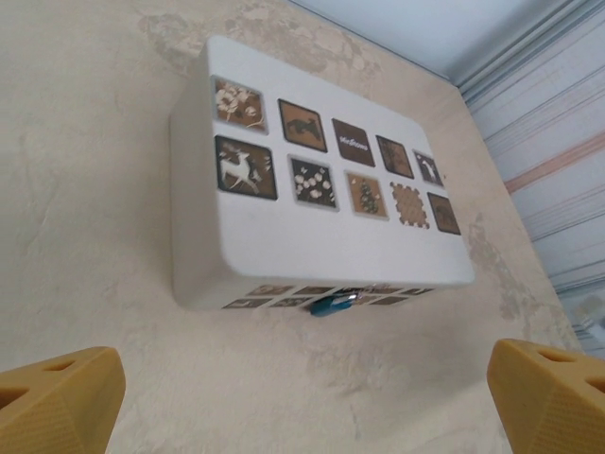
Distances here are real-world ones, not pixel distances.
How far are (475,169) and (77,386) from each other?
69.3cm

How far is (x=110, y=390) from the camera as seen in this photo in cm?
8.9

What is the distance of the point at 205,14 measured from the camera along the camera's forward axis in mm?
397

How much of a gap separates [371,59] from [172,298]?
51.3cm

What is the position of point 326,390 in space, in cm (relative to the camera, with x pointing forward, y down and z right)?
(28.7, 12.9, 2.2)

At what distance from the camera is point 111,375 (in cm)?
9.0

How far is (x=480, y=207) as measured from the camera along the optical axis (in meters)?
0.596

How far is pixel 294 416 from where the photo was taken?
0.263m

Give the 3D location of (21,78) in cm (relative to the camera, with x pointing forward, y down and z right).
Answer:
(25.1, -10.0, -19.1)

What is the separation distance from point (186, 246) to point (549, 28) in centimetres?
83.0

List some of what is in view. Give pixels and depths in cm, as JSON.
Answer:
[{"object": "padlock", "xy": [331, 305], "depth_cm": 28.4}]

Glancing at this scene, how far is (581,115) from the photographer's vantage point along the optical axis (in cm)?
66.9

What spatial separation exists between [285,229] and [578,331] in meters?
0.697

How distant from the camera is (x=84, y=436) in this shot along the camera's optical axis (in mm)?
80

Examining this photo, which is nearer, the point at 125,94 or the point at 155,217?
the point at 155,217

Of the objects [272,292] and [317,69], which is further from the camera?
[317,69]

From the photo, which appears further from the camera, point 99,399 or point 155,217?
point 155,217

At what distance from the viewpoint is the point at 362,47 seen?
0.593 metres
